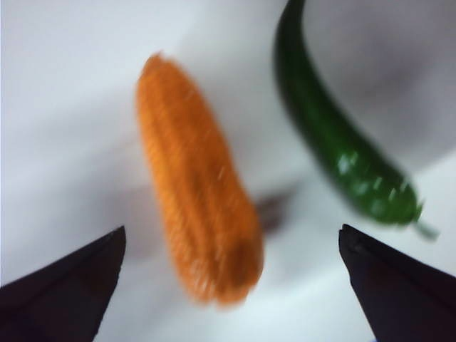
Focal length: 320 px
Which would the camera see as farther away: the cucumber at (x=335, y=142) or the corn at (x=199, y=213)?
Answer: cucumber
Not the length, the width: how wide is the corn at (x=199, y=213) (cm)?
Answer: 4.2
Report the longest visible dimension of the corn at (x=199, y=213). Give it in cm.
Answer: 13.1
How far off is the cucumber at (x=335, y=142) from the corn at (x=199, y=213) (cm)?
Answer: 8.8
